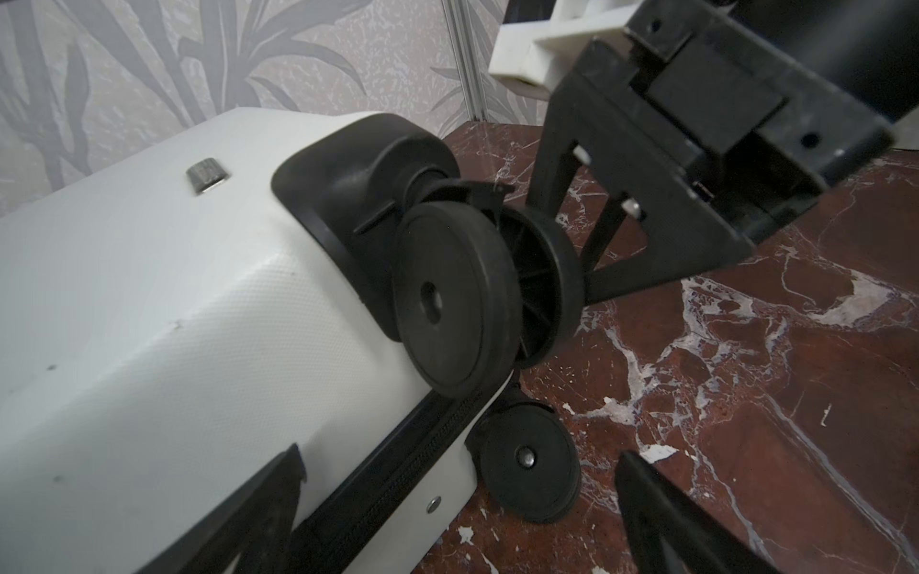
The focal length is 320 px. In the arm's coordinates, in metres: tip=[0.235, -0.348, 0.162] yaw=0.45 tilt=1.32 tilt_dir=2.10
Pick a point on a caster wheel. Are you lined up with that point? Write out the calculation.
Caster wheel: pixel (528, 455)
Going straight down, the gripper lands at: (525, 572)
Offset right in the picture ≈ 0.015 m
Offset up in the picture ≈ 0.044 m
Picture right, in the arm's axes = (cos(yaw), sin(yaw)) = (cos(0.45), sin(0.45)) = (0.900, 0.435)
Picture up, in the arm's axes = (-sin(yaw), cos(yaw)) = (-0.435, 0.900)
Move = offset right · picture right + offset up · picture up = 0.015 · (0.900, 0.435) + 0.044 · (-0.435, 0.900) = (-0.006, 0.046) m
New position = tip + move = (0.235, -0.348) + (-0.006, 0.046) = (0.229, -0.302) m
Distance to move = √((-0.006)² + 0.046²) = 0.046 m
Lined up (within 0.02 m)? 0.046 ≥ 0.02, so no
